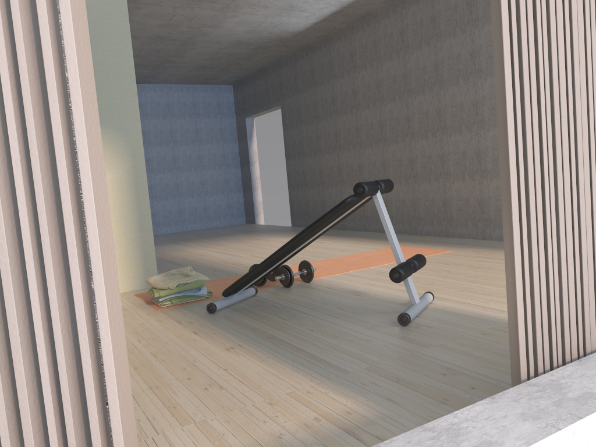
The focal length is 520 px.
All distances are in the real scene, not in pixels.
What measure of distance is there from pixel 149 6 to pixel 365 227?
3784mm

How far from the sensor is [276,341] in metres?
2.56

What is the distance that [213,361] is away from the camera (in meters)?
2.36

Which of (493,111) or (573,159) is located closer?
(573,159)

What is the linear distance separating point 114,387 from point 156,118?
30.6ft

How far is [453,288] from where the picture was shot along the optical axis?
334 cm

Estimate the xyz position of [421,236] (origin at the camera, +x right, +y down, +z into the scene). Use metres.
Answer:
(1.45, 0.15, 6.05)

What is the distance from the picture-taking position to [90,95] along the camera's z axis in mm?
778

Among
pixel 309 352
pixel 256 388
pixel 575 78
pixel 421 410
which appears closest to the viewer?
pixel 575 78

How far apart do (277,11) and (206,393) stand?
512cm

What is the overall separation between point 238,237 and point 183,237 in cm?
132

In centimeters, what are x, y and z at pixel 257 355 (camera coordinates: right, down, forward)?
(-19, 61, 239)

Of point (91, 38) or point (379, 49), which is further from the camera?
point (379, 49)

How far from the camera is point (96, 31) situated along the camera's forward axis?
4057mm

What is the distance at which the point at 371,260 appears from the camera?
15.4ft

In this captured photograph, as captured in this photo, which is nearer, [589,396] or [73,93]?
[73,93]

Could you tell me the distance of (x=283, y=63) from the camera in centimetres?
845

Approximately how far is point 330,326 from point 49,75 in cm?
221

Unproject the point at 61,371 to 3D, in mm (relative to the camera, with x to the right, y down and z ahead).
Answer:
(-341, 213, 744)

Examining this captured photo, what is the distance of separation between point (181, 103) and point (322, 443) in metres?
9.00

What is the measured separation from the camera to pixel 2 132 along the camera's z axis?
72 centimetres

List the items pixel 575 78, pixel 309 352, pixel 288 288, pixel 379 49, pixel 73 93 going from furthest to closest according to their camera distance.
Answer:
pixel 379 49 → pixel 288 288 → pixel 309 352 → pixel 575 78 → pixel 73 93

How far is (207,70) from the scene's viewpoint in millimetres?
8791
